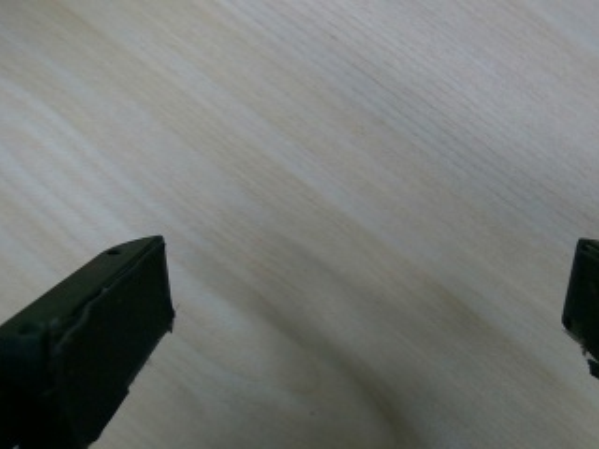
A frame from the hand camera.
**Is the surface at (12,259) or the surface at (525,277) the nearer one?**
surface at (525,277)

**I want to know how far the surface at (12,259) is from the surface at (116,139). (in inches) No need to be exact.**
2

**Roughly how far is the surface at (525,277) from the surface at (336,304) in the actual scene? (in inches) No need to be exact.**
2

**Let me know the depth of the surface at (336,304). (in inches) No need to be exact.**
5

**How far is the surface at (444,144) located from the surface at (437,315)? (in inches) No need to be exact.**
2

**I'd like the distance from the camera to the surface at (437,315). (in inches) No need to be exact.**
5

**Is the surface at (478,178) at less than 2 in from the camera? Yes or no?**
No

